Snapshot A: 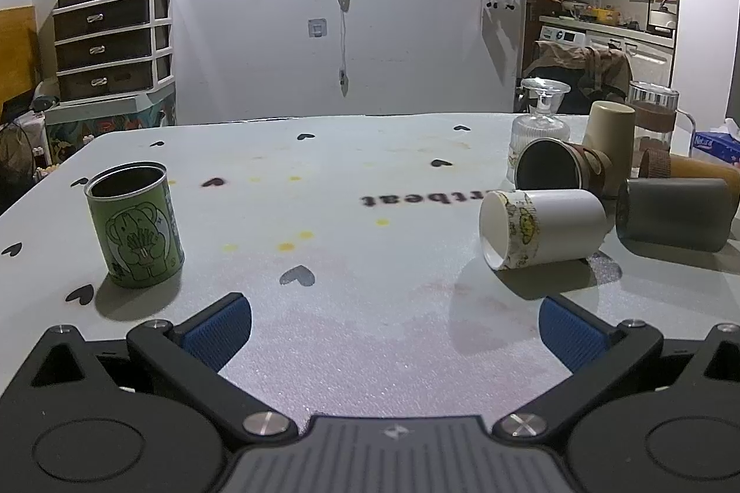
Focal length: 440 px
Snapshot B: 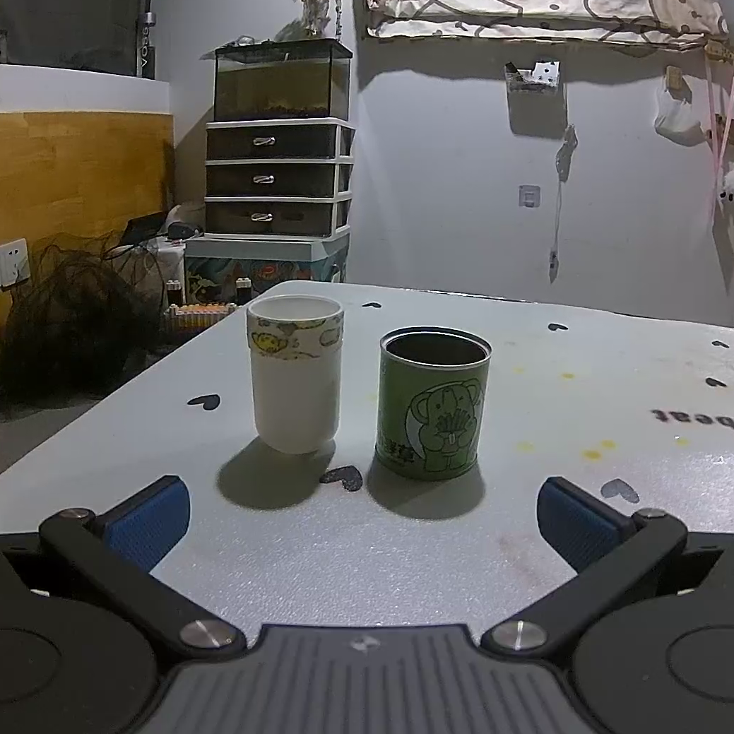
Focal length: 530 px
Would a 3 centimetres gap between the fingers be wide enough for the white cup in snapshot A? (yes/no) No.
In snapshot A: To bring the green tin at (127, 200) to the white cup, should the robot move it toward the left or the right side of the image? Right.
